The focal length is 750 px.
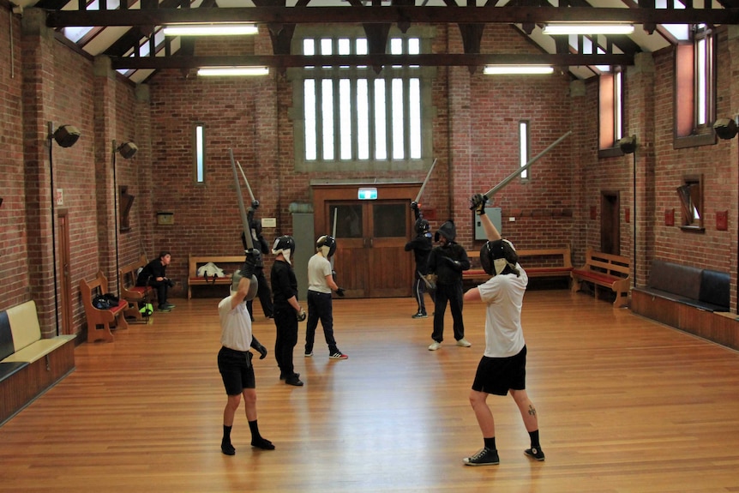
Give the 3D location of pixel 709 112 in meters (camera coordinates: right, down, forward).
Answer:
(4.88, -1.92, 10.72)

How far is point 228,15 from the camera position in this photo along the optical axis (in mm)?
8625

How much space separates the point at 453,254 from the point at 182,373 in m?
3.53

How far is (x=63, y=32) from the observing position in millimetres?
10109

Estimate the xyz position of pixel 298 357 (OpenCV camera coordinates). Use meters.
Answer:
(-0.87, 1.36, 9.21)

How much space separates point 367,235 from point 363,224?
23cm

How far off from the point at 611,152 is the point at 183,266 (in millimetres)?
8425

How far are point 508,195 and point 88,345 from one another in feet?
27.7

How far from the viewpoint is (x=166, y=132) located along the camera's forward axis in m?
14.6

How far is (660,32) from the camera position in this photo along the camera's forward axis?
36.3 ft

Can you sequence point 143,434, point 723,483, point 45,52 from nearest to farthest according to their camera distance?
1. point 723,483
2. point 143,434
3. point 45,52

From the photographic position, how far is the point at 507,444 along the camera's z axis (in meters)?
5.96

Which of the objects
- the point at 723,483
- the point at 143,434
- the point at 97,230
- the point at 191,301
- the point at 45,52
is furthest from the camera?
the point at 191,301

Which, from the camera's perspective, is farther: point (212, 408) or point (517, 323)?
point (212, 408)

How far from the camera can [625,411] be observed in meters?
6.82

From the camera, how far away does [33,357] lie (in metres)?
7.58

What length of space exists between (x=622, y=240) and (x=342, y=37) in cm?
647

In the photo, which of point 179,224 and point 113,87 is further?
point 179,224

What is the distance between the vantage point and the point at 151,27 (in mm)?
8984

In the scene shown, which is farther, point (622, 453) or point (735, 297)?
point (735, 297)

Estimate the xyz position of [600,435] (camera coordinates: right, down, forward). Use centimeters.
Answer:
(191, 156, 616)

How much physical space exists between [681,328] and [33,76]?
9.11 metres

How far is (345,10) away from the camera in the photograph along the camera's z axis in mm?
8750
